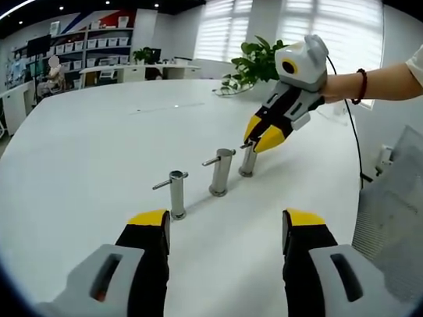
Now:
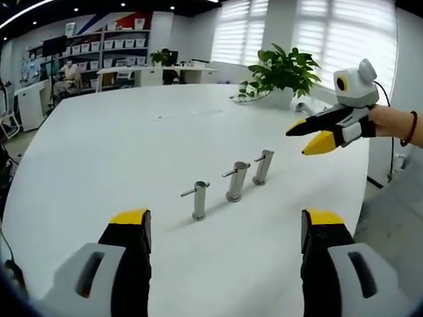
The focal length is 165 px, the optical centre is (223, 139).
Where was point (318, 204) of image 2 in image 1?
[313, 196]
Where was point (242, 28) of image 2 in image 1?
[225, 25]
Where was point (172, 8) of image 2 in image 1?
[156, 5]
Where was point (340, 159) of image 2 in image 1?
[330, 149]
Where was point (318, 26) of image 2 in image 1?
[303, 22]
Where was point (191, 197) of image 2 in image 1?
[166, 190]
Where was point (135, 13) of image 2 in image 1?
[119, 11]
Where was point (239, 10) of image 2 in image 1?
[224, 7]
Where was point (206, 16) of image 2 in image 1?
[190, 13]
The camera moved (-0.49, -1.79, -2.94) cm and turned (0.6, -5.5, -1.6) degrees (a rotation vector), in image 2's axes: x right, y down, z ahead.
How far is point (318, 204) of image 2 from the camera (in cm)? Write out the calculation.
Match in image 1: (313, 196)
Lens distortion: too large to triangulate
Estimated depth: about 25.2 cm
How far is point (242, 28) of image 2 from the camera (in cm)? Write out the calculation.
Match in image 1: (225, 25)
Lens distortion: too large to triangulate
Estimated depth: about 312.0 cm
